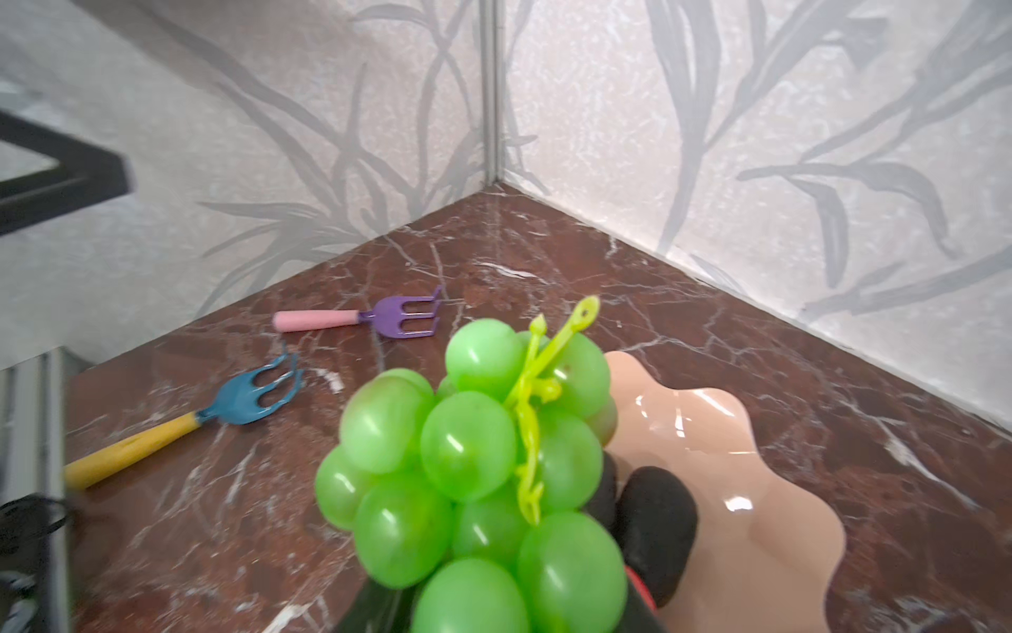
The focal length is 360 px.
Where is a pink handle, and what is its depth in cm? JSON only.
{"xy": [297, 319], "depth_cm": 45.2}
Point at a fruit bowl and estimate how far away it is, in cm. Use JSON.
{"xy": [767, 550], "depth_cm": 25.5}
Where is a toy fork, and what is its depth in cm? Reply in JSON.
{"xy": [237, 407], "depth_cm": 38.0}
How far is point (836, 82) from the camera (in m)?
0.36
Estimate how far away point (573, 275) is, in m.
0.53
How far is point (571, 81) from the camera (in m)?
0.57
